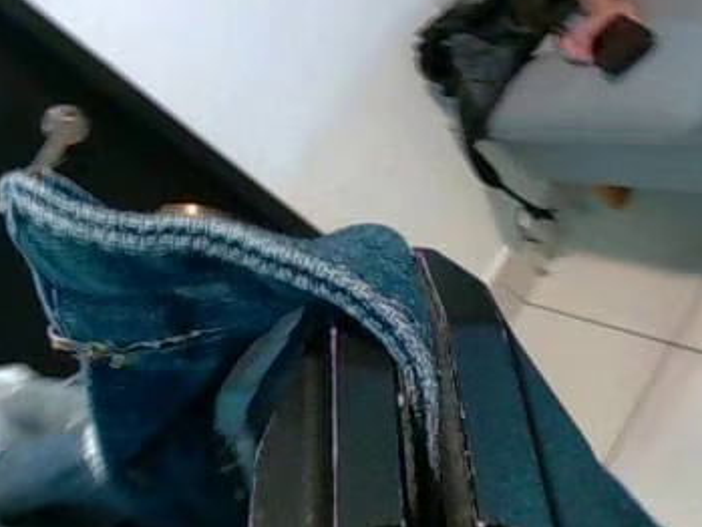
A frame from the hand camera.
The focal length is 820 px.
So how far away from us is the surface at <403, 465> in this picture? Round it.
Roughly 7 cm.
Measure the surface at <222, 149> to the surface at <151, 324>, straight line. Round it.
Best guess: 106 cm.
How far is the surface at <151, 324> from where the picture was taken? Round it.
I'd estimate 11 cm.
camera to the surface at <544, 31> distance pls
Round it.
112 cm from the camera.
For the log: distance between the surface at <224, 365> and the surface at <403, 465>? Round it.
I'd say 5 cm.
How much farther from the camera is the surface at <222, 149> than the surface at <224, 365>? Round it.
Close to 103 cm.
